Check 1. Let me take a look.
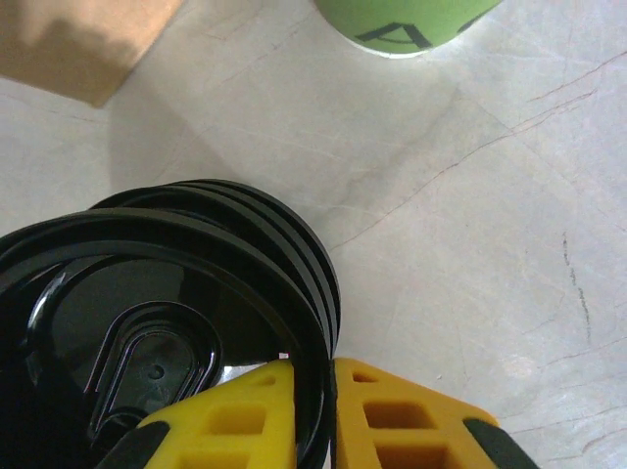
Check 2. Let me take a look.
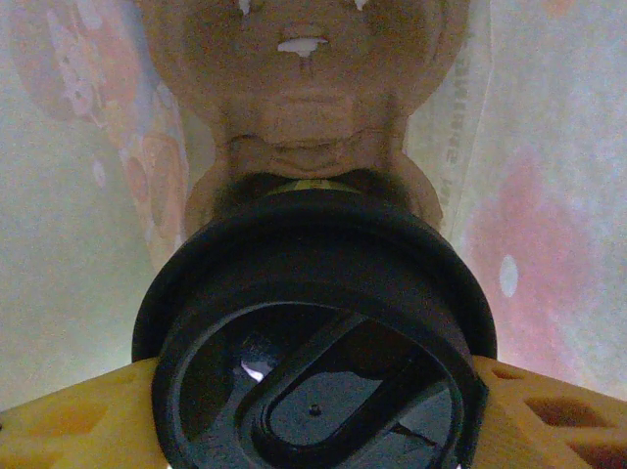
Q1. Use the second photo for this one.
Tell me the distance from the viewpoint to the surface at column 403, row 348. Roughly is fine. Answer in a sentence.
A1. The distance from the camera to the surface at column 403, row 348 is 3 inches.

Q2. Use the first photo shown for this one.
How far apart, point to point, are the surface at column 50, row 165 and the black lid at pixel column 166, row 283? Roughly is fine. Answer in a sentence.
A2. Between the surface at column 50, row 165 and the black lid at pixel column 166, row 283, the distance is 4 inches.

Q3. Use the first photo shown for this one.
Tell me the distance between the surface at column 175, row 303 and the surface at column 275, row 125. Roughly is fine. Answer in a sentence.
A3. In the real scene, the surface at column 175, row 303 and the surface at column 275, row 125 are separated by 3 inches, point to point.

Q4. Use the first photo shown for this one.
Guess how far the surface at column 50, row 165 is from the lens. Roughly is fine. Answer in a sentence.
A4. The z-distance from the camera to the surface at column 50, row 165 is 6 inches.

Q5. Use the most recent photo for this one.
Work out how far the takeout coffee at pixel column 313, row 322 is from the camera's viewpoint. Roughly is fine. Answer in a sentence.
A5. The takeout coffee at pixel column 313, row 322 has a depth from the camera of 3 inches.

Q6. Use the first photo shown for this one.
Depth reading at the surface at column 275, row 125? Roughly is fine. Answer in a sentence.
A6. From the lens, the surface at column 275, row 125 is about 6 inches away.

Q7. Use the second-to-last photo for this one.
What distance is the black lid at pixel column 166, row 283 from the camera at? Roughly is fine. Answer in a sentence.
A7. The black lid at pixel column 166, row 283 is at a depth of 4 inches.

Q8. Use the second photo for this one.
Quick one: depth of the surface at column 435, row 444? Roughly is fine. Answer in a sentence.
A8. From where the picture was taken, the surface at column 435, row 444 is about 3 inches away.

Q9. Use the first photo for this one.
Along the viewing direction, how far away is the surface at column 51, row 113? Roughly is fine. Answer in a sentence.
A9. Measured from the camera, the surface at column 51, row 113 is 6 inches away.

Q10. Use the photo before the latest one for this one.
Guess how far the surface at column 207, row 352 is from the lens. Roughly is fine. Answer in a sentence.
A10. Judging by eye, the surface at column 207, row 352 is 4 inches from the camera.

